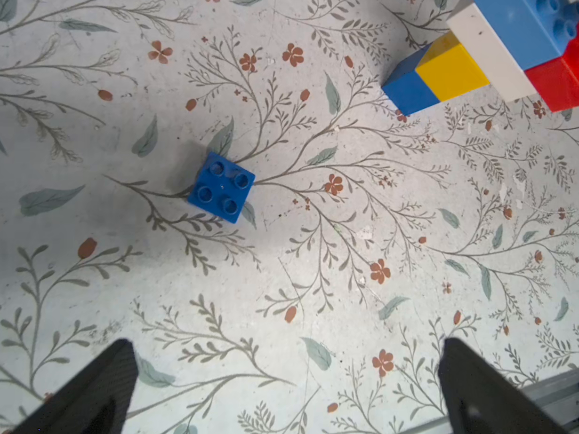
I need to center on the yellow brick at x=447, y=67. Shift left or right? right
Compute the distance along the gripper's forward axis from the finger tips to the blue square studded brick at x=224, y=181. I need it in millimeters. approx. 107 mm
depth of the yellow brick at x=447, y=67
I need it in millimeters. approx. 208 mm
Is the blue square studded brick at x=224, y=181 leftward or rightward of the gripper? left
